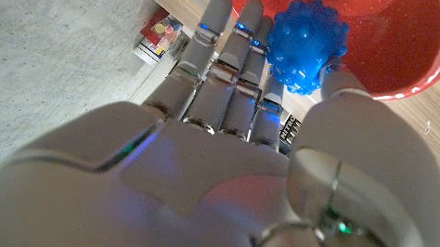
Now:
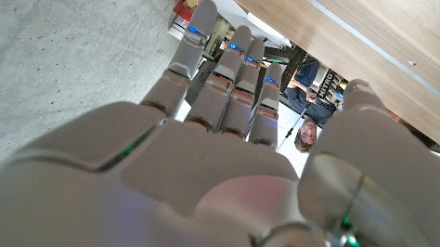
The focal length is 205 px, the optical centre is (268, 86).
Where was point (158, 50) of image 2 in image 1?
[119, 69]
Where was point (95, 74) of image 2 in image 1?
[31, 95]
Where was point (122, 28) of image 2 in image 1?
[73, 48]
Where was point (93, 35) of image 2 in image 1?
[33, 56]
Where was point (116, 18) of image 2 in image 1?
[67, 39]
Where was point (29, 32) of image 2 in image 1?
out of view
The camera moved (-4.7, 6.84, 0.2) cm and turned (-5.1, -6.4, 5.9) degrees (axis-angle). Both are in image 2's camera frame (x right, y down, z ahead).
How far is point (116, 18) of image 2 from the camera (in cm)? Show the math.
Match in image 1: (67, 39)
Lens distortion: small, but non-square pixels can throw off triangulation
Estimated depth ≈ 60.9 cm
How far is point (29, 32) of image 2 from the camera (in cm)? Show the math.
Match in image 1: out of view, so can't triangulate
Estimated depth ≈ 39.4 cm
